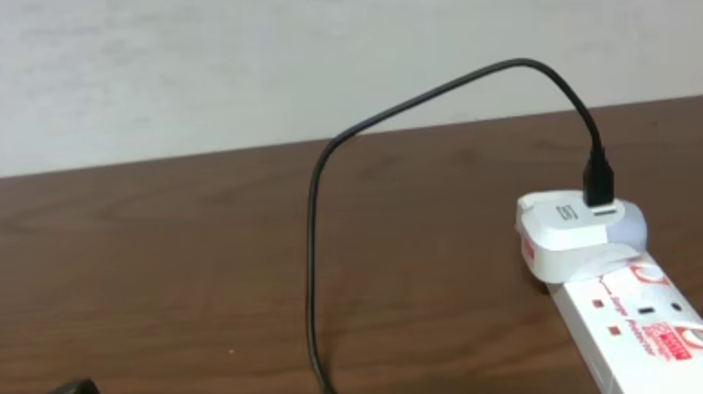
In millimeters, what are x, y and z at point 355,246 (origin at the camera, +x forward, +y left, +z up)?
(440, -4, -37)

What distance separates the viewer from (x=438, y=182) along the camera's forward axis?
0.508 meters

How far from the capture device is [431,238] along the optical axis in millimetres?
435

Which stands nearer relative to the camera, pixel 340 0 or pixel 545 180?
pixel 545 180

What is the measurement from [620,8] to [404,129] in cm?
24.3

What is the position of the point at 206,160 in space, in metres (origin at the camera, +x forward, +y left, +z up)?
(0.619, 0.148, 0.037)

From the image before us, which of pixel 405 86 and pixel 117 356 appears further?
pixel 405 86

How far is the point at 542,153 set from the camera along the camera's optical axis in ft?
1.736

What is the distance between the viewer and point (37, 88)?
593 mm

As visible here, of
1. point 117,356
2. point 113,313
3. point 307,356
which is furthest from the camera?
point 113,313

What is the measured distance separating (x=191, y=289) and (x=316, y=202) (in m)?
0.135

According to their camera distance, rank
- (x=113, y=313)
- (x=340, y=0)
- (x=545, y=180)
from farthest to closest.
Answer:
(x=340, y=0), (x=545, y=180), (x=113, y=313)

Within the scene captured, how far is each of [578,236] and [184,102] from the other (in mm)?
421

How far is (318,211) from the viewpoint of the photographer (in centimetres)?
49.3

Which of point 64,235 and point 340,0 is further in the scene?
point 340,0

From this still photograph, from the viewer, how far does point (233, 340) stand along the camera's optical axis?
36.8 centimetres

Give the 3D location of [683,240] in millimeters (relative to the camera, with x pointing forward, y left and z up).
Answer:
(392, -231, -30)

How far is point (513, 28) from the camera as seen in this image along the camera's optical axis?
1.868ft

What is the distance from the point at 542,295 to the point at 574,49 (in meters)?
0.320

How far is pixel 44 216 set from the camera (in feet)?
1.826

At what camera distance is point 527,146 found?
0.544 m

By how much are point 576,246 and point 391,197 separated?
19.8 centimetres

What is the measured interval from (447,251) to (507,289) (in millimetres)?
61
